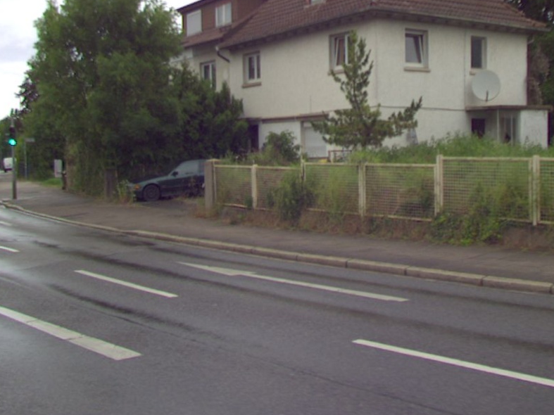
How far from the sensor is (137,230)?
16548mm

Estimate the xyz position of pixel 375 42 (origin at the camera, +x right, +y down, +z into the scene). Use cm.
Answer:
(315, -512, 2208)

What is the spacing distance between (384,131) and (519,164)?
7515 mm

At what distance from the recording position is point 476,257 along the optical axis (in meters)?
9.92

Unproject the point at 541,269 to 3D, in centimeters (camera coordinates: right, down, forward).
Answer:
(335, 76, 891)

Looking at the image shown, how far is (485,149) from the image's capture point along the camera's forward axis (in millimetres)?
13311

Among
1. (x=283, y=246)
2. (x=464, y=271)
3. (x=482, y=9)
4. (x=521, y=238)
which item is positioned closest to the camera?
(x=464, y=271)

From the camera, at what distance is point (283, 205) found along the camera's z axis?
1597 cm

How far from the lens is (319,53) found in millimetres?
24437

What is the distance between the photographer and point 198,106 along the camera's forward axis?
27117mm

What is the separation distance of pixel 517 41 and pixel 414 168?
13983 mm

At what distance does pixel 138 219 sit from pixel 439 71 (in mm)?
11607

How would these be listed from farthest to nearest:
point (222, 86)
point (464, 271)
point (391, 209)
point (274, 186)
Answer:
point (222, 86)
point (274, 186)
point (391, 209)
point (464, 271)

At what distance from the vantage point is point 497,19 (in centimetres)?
2450

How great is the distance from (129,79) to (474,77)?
11.9m

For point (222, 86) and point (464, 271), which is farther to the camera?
point (222, 86)

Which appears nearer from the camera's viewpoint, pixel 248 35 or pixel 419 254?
pixel 419 254

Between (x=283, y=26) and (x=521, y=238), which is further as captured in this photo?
(x=283, y=26)

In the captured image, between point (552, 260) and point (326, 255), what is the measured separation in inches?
140

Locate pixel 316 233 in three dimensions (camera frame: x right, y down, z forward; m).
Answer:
(0.77, 0.48, 13.67)

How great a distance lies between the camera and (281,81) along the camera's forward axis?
26.5m

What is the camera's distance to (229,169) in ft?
60.7

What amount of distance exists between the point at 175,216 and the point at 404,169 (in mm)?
6769
